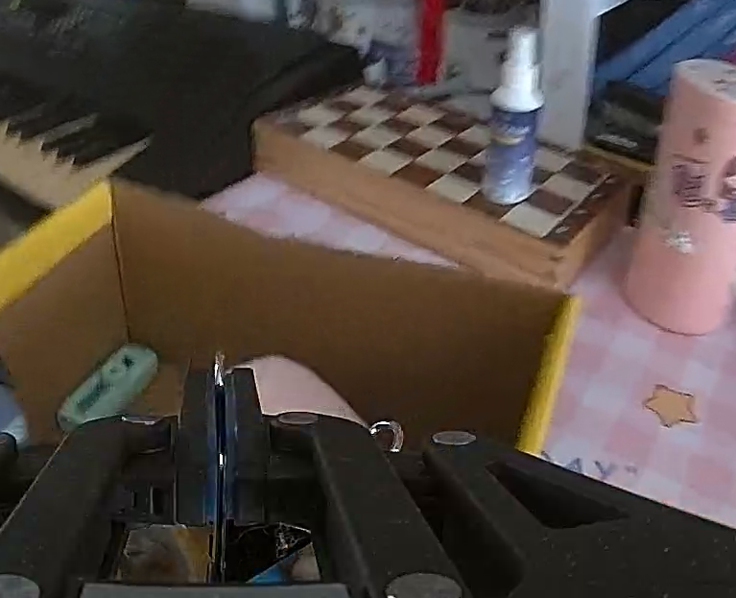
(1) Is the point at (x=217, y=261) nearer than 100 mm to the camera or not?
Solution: no
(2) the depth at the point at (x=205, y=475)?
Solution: 9.1 cm
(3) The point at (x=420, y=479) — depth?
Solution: 8.9 cm
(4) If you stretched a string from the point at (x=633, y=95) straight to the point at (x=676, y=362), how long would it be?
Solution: 24.4 cm
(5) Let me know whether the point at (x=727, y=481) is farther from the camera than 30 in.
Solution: no
